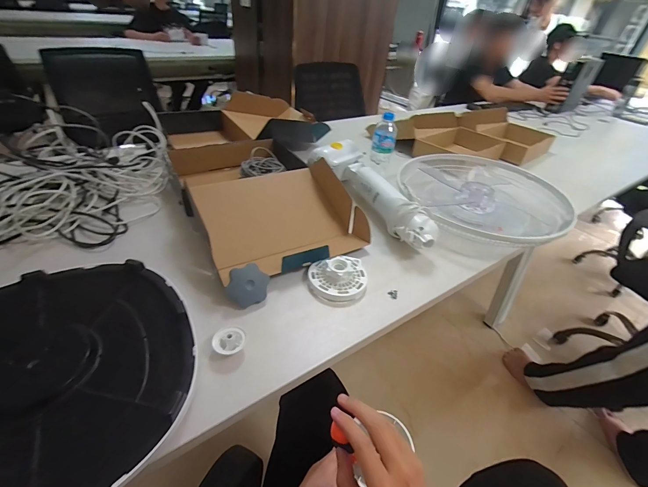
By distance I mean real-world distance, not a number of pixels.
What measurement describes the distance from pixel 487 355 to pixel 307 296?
1.268 m

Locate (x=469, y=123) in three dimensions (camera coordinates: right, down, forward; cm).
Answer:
(62.8, -51.8, 134.1)

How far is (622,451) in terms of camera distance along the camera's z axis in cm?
114.5

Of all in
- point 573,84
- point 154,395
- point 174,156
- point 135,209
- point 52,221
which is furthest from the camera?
point 573,84

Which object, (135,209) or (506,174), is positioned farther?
(506,174)

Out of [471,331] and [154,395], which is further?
[471,331]

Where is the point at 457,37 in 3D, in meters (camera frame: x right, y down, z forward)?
(0.975, -1.505, 2.276)

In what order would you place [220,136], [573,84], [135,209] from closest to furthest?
[135,209]
[220,136]
[573,84]

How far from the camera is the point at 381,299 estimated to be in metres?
0.603

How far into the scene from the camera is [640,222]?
3.892 feet

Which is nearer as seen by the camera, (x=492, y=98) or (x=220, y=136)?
(x=220, y=136)

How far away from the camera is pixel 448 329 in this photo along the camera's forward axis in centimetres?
151.2

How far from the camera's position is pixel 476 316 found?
1586 millimetres

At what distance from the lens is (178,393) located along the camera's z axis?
14.91 inches

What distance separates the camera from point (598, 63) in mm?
1949

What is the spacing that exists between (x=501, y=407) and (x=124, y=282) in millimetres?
1499

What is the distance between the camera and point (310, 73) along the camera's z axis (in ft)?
4.918

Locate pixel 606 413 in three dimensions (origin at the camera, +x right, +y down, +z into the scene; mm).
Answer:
(1135, 683, 1251)

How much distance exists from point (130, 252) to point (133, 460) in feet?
1.392

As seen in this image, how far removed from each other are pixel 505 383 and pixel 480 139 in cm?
107.5

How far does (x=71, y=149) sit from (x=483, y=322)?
181.8 cm

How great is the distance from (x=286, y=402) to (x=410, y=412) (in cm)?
67.1

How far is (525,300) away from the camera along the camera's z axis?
1.954m
